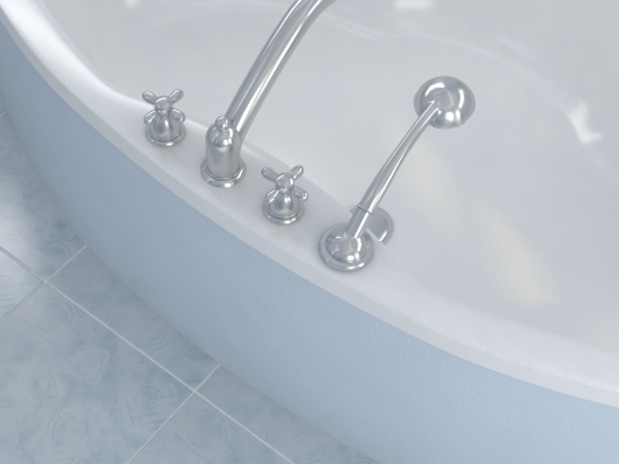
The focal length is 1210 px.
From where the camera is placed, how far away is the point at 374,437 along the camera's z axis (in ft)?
6.15

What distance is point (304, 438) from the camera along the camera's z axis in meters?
1.95

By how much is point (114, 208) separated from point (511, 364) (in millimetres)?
713

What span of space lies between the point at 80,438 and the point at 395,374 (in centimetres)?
54

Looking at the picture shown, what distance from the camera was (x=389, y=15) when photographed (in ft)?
7.99

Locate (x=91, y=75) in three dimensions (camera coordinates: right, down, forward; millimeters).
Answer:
(-319, -228, 1772)

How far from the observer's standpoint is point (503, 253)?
214cm

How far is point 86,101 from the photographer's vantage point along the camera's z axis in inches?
68.6

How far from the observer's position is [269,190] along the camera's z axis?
166 centimetres

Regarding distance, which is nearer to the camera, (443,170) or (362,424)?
(362,424)

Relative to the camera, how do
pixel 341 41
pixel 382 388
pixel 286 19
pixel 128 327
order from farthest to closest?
pixel 341 41
pixel 128 327
pixel 382 388
pixel 286 19

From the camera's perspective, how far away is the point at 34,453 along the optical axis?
6.27ft

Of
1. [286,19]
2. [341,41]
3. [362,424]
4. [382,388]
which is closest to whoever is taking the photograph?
[286,19]

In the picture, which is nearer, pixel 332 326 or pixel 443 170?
pixel 332 326

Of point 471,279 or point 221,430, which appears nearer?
point 221,430

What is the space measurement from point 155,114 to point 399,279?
40cm

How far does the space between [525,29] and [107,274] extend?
95 centimetres

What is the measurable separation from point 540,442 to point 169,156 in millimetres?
647

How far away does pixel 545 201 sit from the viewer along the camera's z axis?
2.22 metres

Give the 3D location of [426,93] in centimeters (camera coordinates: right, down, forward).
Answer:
(16, -18, 161)

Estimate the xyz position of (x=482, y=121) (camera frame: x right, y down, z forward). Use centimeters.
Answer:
(33, -21, 232)

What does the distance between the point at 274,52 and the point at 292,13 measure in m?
0.06

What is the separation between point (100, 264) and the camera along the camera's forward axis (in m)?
2.12
